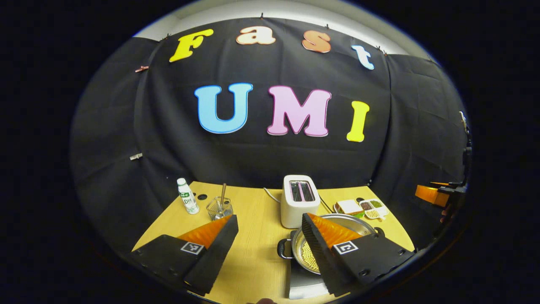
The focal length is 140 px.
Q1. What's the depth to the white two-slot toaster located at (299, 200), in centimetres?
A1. 42.5

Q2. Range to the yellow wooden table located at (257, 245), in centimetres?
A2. 37.8

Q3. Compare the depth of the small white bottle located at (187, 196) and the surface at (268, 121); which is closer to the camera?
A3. small white bottle located at (187, 196)

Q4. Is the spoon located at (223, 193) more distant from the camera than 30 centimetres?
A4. yes

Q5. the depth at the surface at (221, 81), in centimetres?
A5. 59.6

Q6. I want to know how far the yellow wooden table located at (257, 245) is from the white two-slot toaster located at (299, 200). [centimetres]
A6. 24.1

